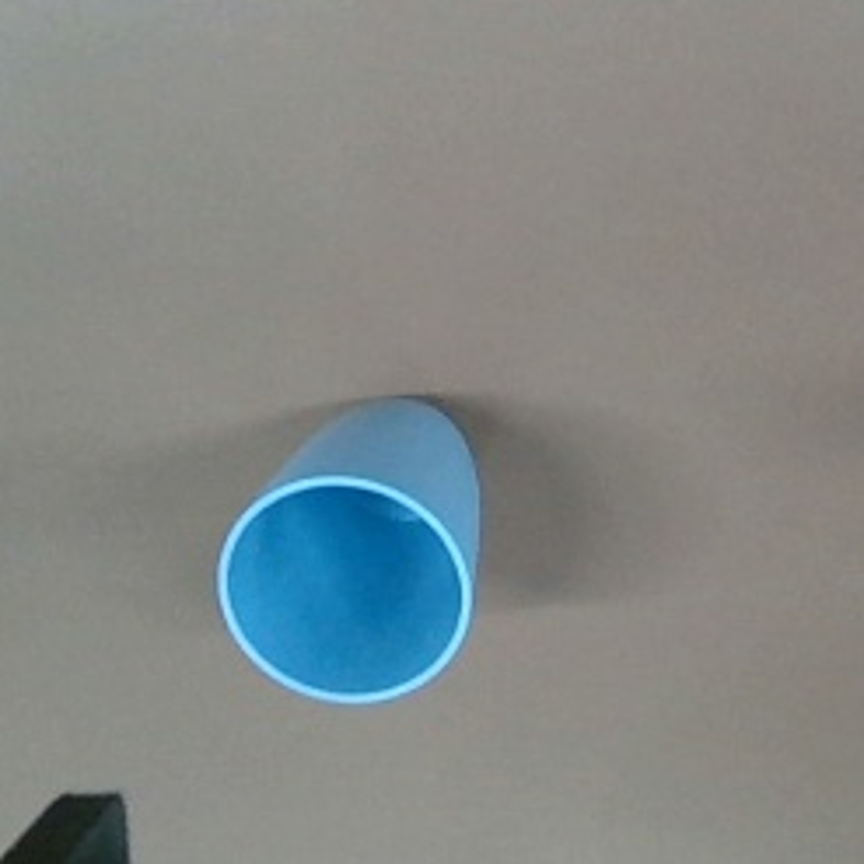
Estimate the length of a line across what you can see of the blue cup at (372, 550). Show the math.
Physical span ≈ 7.8 cm
Opposite edges: (225, 550), (477, 550)
Span in pixels = 477 - 225 = 252 px
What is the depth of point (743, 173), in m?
0.483
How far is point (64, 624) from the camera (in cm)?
54.4
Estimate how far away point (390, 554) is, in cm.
50.5
